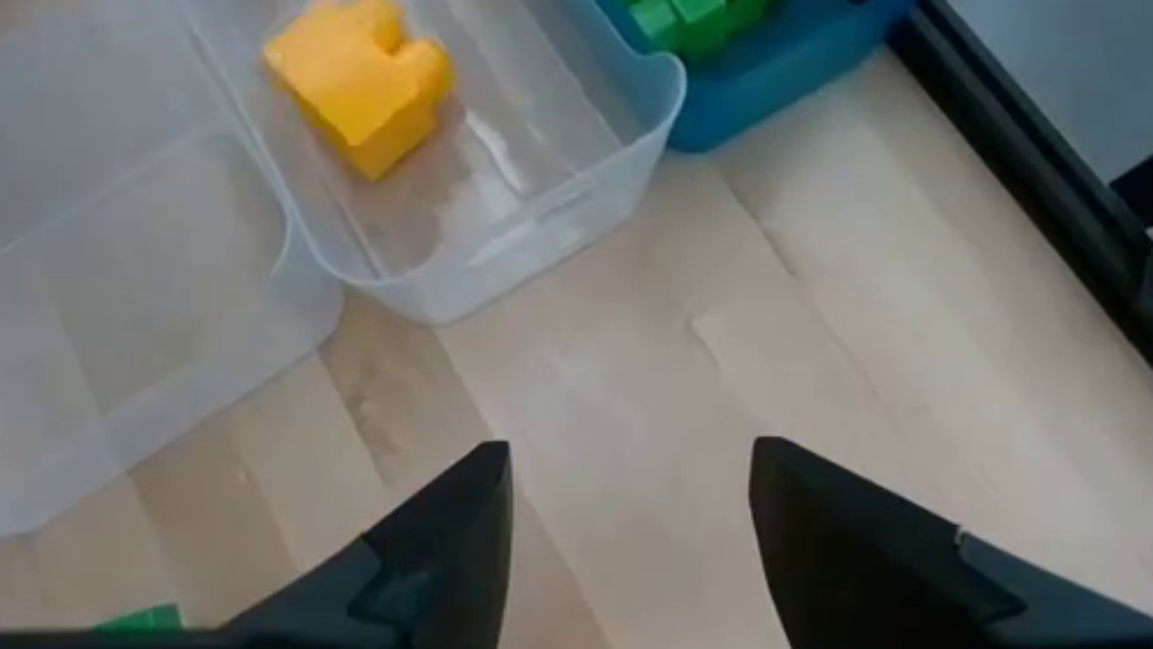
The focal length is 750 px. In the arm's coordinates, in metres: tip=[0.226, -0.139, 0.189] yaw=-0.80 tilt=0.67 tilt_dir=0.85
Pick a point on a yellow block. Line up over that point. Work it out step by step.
Yellow block: pixel (366, 79)
Where the gripper would land: (620, 555)
Offset right in the image ≈ -0.100 m
Offset up in the image ≈ 0.186 m
Image right, in the arm's axes = (cos(yaw), sin(yaw)) = (cos(-0.80), sin(-0.80)) = (0.697, -0.717)
Image up, in the arm's axes = (-sin(yaw), cos(yaw)) = (0.717, 0.697)
Move = offset right × image right + offset up × image up = -0.100 × (0.697, -0.717) + 0.186 × (0.717, 0.697) = (0.064, 0.201) m
New position = tip + move = (0.226, -0.139) + (0.064, 0.201) = (0.290, 0.062) m
Distance to move = √(0.064² + 0.201²) = 0.211 m
Lined up already (within 0.02 m)? 0.211 ≥ 0.02, so no
